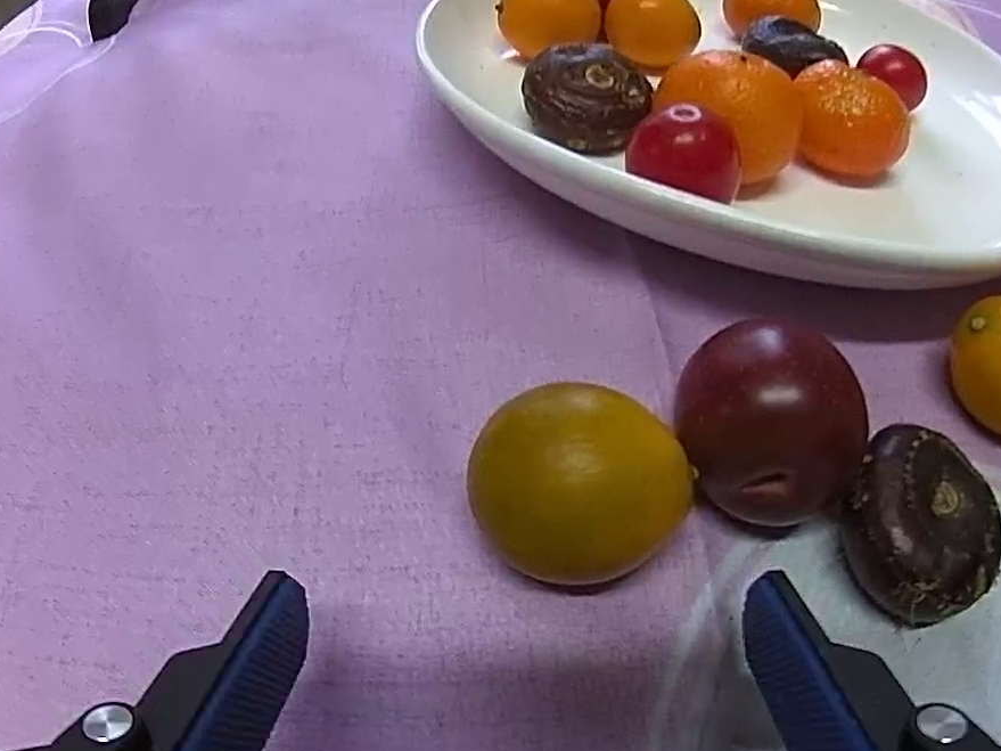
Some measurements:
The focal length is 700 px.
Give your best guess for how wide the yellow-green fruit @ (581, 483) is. 3.9 centimeters
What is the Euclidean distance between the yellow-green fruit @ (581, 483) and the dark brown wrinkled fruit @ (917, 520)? 7.0 centimeters
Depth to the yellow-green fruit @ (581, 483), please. 11.9 centimeters
